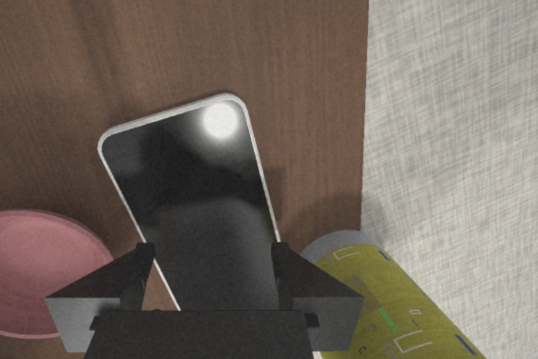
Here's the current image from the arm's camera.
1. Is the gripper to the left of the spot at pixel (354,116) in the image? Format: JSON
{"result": true}
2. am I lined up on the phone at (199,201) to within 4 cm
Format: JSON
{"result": true}
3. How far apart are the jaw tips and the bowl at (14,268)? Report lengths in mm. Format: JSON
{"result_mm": 113}
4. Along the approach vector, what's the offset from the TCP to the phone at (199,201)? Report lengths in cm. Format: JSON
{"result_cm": 2}
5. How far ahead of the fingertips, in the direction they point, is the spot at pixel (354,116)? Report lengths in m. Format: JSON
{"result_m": 0.04}
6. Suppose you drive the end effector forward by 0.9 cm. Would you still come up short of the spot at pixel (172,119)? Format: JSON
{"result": true}
